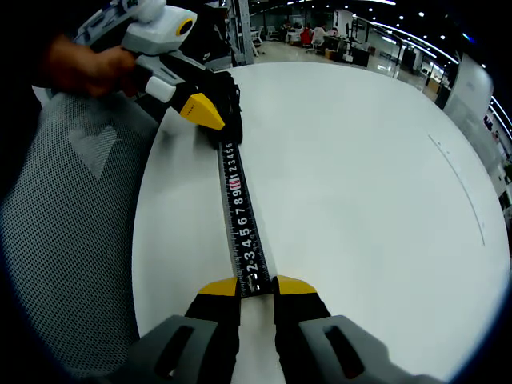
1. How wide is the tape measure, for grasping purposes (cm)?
2.4 cm
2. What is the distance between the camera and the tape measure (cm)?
12.2 cm
